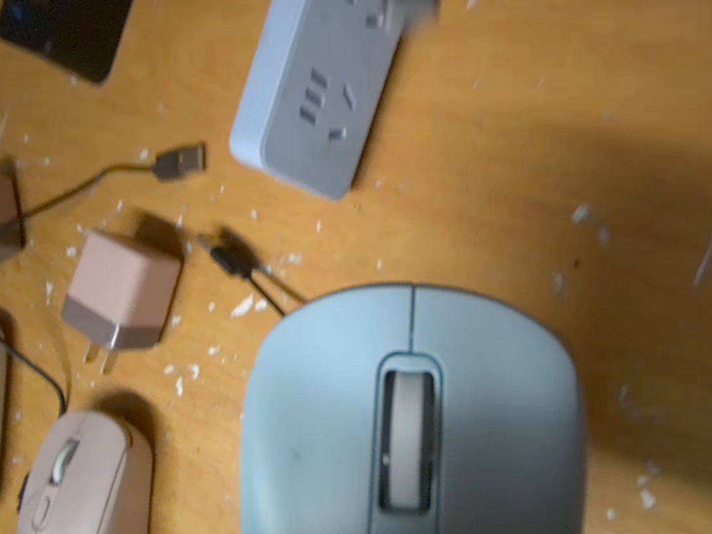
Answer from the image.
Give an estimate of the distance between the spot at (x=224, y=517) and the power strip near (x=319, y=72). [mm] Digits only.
186
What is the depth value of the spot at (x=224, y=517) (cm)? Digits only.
20.5
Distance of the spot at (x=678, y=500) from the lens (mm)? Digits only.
132
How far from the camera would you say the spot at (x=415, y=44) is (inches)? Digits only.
7.4
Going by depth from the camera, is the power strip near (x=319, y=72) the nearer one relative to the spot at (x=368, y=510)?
No.
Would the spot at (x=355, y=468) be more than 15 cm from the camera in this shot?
No.
